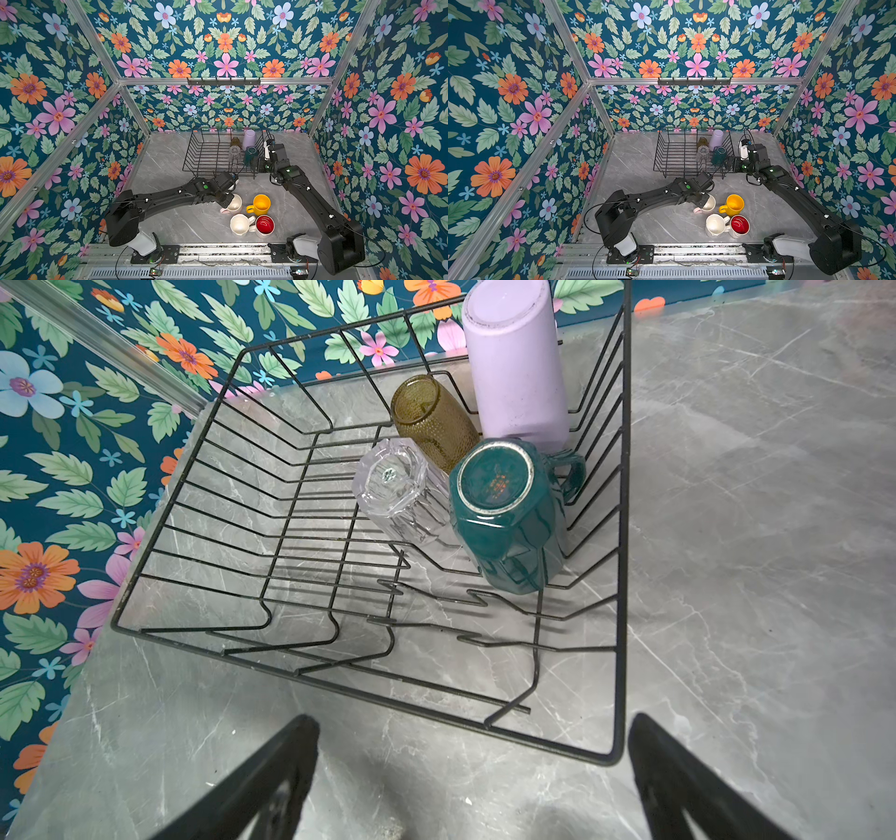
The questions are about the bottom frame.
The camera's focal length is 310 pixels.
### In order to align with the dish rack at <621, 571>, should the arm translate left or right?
right

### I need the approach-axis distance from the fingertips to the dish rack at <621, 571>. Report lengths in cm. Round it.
9 centimetres

